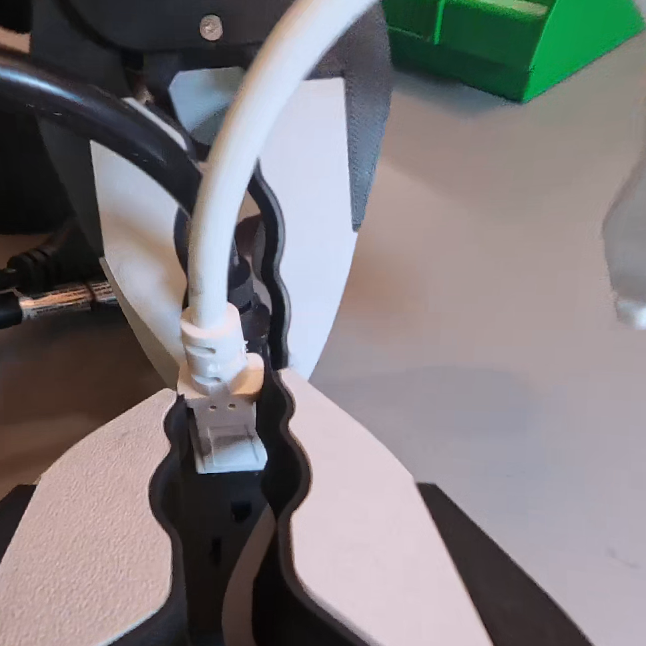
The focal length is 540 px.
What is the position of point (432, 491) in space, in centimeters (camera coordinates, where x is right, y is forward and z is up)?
(1.7, 9.1, -2.9)

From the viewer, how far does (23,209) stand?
0.929 feet

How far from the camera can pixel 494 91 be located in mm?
371

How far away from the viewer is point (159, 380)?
219 mm

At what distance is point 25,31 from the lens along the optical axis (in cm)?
25.1

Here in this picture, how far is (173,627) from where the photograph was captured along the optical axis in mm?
64

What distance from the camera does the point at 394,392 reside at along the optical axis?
0.705ft

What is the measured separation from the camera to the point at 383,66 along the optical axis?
164 millimetres

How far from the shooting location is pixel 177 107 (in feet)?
0.572

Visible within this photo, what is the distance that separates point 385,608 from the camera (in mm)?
67

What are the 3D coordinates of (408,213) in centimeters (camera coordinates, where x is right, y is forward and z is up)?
(3.8, 29.5, 5.1)

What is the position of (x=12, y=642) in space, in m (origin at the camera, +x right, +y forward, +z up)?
(-0.038, 0.055, -0.039)
